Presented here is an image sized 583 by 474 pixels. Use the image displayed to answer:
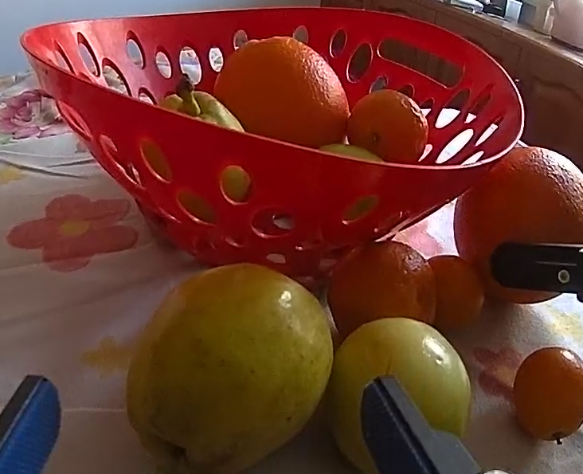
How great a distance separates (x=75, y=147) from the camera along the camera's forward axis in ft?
1.009

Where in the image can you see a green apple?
(401, 388)

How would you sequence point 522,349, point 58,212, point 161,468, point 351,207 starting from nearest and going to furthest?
point 161,468 → point 351,207 → point 522,349 → point 58,212

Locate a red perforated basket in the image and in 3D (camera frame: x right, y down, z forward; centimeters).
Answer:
[297, 197], at (0.2, -1.2, 14.9)

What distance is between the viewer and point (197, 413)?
11.6 centimetres

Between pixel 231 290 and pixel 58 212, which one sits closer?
pixel 231 290

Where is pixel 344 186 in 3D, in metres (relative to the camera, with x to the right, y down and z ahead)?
(0.016, -0.015, 0.145)

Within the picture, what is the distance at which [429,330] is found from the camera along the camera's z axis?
0.156 meters

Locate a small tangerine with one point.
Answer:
(553, 392)

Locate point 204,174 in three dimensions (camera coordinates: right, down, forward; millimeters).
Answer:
(-26, -19, 144)

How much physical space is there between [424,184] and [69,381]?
0.144 metres

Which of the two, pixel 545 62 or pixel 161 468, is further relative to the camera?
pixel 545 62

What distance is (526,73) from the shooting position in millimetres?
1319

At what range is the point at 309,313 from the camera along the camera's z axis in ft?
0.464

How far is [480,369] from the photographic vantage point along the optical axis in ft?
0.663

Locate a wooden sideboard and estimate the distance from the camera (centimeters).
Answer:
[576, 85], 117.1 centimeters

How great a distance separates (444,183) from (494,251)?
2.29 inches

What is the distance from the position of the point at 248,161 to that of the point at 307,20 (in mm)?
228

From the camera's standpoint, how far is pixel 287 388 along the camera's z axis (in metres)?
0.125

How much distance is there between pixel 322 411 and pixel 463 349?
0.079m

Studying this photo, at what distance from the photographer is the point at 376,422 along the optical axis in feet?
0.347

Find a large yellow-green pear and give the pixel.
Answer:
[229,368]
